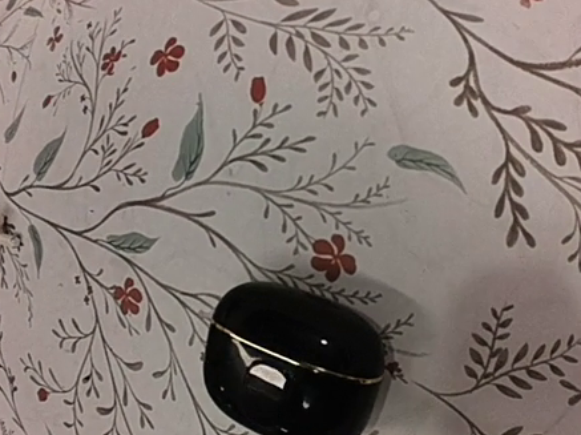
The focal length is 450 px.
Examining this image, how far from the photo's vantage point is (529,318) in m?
0.11

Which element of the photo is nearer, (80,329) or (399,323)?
(399,323)

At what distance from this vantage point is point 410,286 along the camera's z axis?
0.409 feet

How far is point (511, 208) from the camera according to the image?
0.373 ft

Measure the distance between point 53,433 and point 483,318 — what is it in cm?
21.3

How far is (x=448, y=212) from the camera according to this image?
12.1cm

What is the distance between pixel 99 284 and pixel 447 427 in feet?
0.48

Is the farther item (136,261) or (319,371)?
(136,261)

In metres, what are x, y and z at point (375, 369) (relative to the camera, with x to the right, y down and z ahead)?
(0.022, 0.040, 0.114)

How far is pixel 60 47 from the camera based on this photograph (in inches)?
8.15

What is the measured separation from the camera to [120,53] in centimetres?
18.4

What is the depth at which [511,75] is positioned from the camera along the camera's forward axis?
0.12m

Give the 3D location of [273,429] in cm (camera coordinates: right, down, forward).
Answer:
(-0.6, 5.9, 11.7)

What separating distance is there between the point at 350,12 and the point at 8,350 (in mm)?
239

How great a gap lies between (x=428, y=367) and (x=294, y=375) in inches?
1.55

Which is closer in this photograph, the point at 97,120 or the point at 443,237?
the point at 443,237

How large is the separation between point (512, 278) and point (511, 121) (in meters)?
0.04

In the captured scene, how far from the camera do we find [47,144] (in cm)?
20.4

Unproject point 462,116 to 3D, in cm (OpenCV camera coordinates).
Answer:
(4.8, -3.0, 12.1)

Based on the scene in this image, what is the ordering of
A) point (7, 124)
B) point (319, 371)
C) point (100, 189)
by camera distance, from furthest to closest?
point (7, 124), point (100, 189), point (319, 371)

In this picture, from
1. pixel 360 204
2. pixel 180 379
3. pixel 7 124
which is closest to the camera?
pixel 360 204

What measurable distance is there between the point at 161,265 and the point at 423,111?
106 millimetres

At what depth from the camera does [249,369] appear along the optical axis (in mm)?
119
